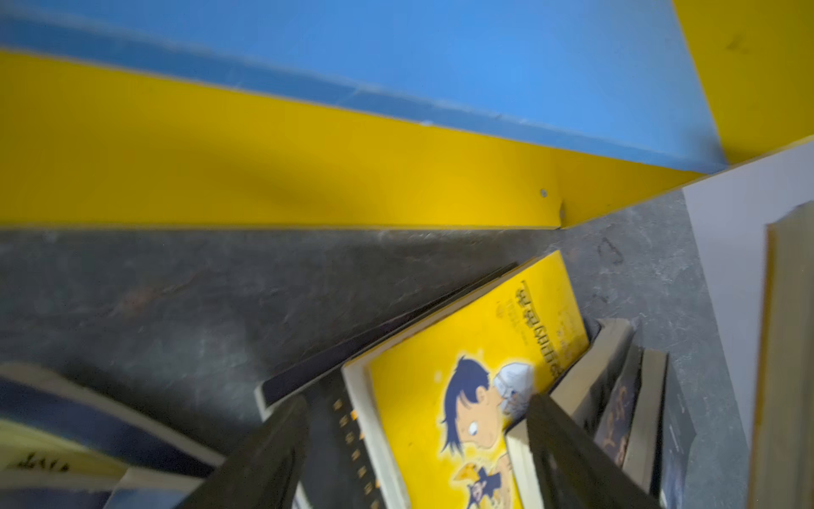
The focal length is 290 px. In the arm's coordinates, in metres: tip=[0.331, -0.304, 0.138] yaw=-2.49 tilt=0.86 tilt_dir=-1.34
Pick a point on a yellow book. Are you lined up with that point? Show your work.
Yellow book: pixel (456, 380)
Going straight down, the gripper lands at: (365, 395)
Error right in the image ≈ 0.057 m
Error up in the image ≈ 0.003 m
Image right, in the arm's axes = (cos(yaw), sin(yaw)) = (cos(-2.49), sin(-2.49)) = (-0.795, -0.606)
Image up, in the arm's axes = (-sin(yaw), cos(yaw)) = (0.606, -0.795)
Move = error right × image right + error up × image up = 0.057 × (-0.795, -0.606) + 0.003 × (0.606, -0.795) = (-0.043, -0.037) m
Target = tip + move = (0.331, -0.304) + (-0.043, -0.037) = (0.288, -0.341) m
Distance to move = √((-0.043)² + (-0.037)²) = 0.057 m
Lined up (within 0.02 m)? 0.057 ≥ 0.02, so no
